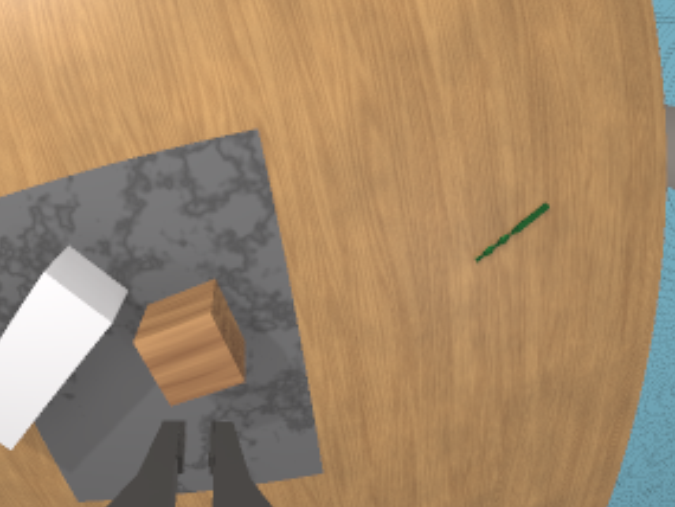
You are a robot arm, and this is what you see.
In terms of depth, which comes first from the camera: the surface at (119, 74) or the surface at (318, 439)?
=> The surface at (119, 74)
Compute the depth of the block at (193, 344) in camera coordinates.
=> 27.5 centimeters
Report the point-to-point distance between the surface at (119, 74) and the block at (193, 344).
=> 16.7 centimeters
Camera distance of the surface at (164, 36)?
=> 26.1 centimeters
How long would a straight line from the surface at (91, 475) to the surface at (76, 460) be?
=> 1.9 centimeters
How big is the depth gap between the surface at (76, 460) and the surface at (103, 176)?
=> 7.0 centimeters
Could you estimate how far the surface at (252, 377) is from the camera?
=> 34.8 centimeters
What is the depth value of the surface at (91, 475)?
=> 35.8 centimeters
